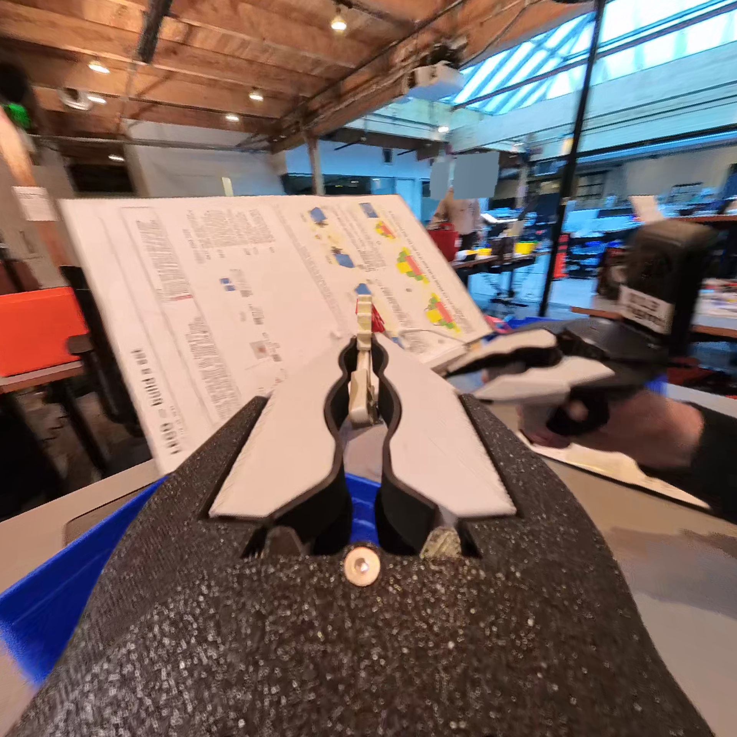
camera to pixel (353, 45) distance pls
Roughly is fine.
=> about 4.3 metres
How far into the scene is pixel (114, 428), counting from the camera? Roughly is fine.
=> about 2.0 metres
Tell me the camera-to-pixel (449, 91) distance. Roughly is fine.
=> about 4.0 metres
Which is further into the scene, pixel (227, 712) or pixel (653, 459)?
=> pixel (653, 459)
